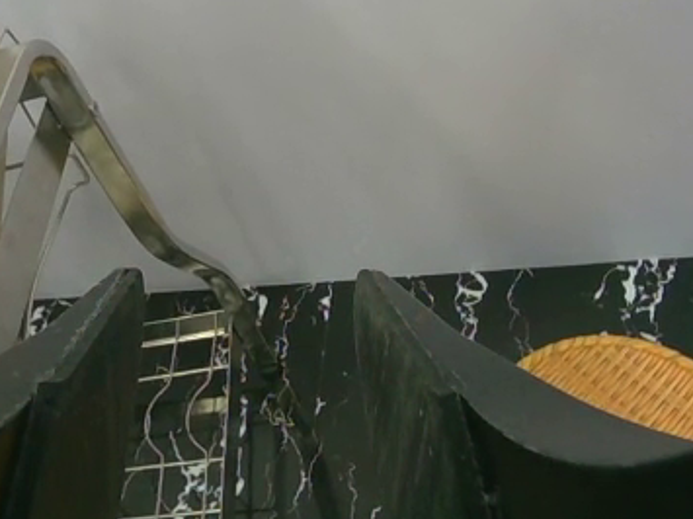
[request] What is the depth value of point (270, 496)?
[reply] 62.1 cm
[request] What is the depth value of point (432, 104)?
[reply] 56.6 cm
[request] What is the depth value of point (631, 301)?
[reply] 66.2 cm
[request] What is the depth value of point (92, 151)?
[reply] 41.3 cm
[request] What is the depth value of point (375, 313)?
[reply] 12.9 cm
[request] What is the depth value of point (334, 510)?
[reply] 60.4 cm
